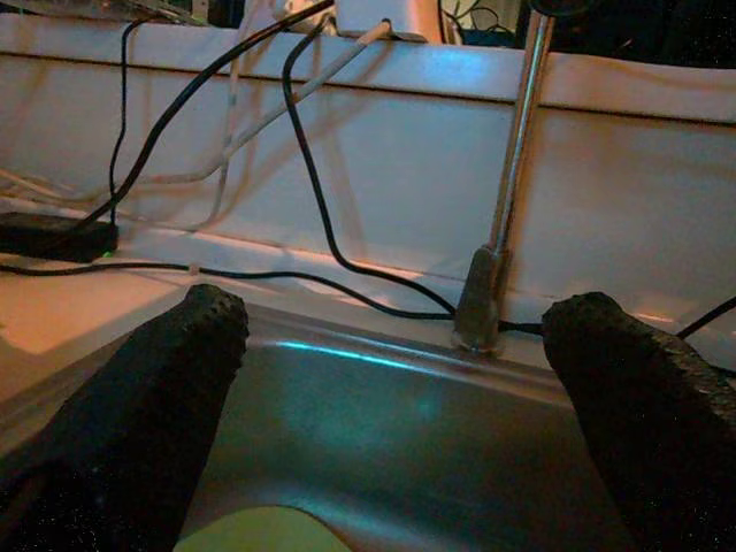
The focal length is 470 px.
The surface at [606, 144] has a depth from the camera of 35.2 centimeters.
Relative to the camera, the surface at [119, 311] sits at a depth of 39.7 centimeters.
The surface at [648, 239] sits 36.9 centimeters from the camera.
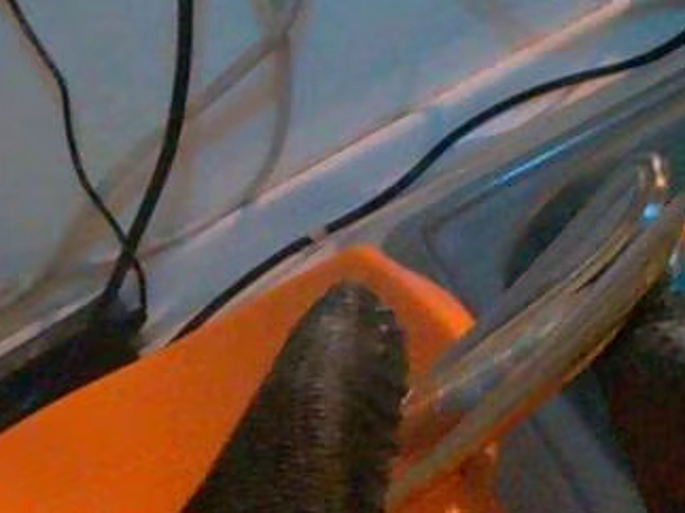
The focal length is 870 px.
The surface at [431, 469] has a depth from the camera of 9.9 centimeters.
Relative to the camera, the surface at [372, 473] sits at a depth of 7.3 centimeters.
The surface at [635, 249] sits 9.6 centimeters from the camera.
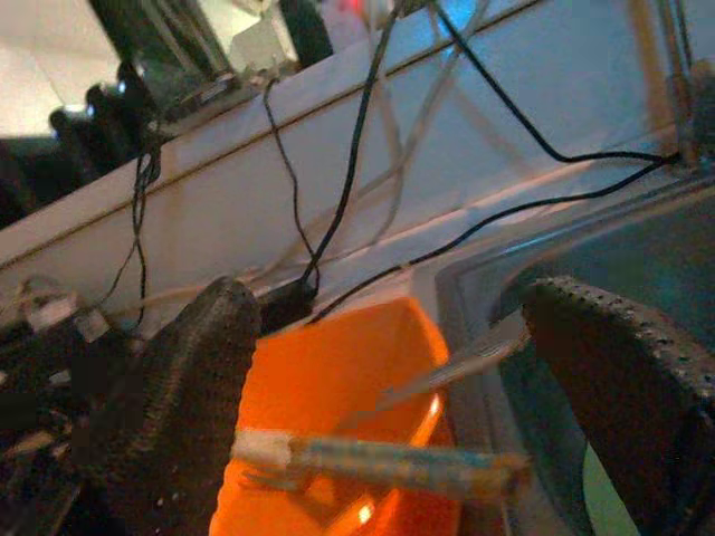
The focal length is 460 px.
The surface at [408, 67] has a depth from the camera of 43.4 centimeters.
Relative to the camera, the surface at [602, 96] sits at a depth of 43.4 centimeters.
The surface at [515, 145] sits 46.2 centimeters from the camera.
